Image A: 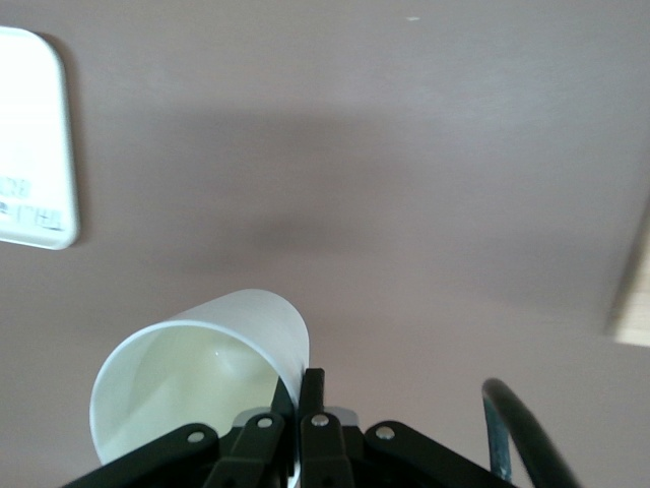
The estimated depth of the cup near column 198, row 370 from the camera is 0.198 metres.
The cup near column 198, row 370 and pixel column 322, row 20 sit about 0.297 metres from each other.
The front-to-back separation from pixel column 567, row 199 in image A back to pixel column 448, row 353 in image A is 0.063 metres.
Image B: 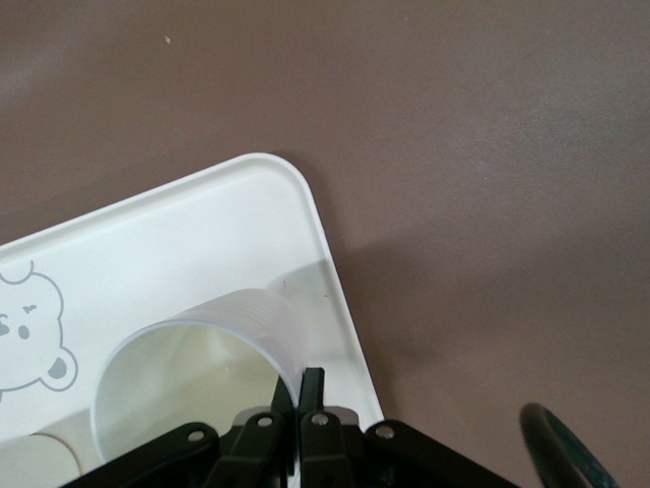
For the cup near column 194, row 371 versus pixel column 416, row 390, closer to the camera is the cup near column 194, row 371.
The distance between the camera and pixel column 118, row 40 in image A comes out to 0.366 metres.
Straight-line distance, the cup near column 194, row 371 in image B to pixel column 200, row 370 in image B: 0.005 metres.
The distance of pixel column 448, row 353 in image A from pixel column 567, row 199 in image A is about 0.189 metres.
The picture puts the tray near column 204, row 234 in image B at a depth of 0.242 metres.
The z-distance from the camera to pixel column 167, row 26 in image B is 0.242 metres.
